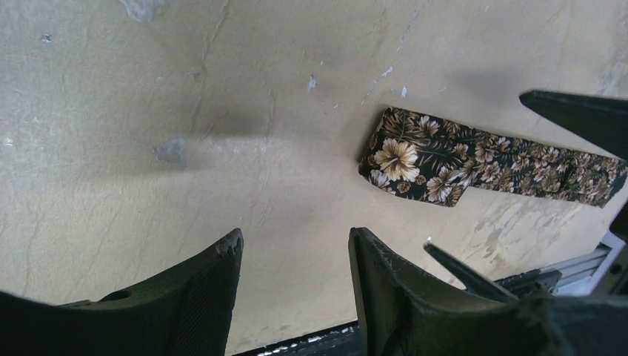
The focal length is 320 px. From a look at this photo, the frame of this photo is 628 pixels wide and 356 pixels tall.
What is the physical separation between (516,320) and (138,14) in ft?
0.53

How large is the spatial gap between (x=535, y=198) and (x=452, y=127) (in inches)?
9.07

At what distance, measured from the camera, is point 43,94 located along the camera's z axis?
129 mm

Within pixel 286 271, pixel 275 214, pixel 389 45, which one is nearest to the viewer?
pixel 389 45

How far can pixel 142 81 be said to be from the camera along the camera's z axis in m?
0.14

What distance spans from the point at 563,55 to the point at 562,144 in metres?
0.12

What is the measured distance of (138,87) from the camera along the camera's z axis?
0.14m

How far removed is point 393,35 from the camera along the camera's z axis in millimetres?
193

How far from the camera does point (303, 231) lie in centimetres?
23.3

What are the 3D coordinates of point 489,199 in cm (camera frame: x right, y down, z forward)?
(18.2, 1.9, 33.7)

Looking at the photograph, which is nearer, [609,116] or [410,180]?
[609,116]

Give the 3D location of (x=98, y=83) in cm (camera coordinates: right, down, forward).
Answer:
(-9.5, -4.2, 13.6)

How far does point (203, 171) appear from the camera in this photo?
0.580ft

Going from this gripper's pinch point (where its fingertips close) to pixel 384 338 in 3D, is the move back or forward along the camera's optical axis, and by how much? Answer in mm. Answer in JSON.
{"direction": "back", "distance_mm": 56}

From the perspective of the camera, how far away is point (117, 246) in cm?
17.4

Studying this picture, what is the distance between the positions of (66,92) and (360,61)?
14.7 cm

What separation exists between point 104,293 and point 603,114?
27.1cm

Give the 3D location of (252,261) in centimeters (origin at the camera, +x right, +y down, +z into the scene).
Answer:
(-4.6, 5.7, 22.4)

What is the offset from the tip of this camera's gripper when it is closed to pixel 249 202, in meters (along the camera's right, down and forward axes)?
(-0.036, -0.012, 0.052)

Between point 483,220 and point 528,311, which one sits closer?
point 528,311

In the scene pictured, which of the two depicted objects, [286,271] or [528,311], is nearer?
[528,311]

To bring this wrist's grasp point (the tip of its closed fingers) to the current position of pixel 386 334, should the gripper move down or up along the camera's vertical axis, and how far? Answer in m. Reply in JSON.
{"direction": "down", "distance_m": 0.018}

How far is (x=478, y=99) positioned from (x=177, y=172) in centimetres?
23.0

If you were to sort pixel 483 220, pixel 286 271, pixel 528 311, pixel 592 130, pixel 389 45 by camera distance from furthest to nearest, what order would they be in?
pixel 483 220 > pixel 286 271 > pixel 389 45 > pixel 592 130 > pixel 528 311

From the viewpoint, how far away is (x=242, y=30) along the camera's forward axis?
153 mm

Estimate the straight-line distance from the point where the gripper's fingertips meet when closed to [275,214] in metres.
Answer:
0.07

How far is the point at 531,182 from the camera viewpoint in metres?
0.34
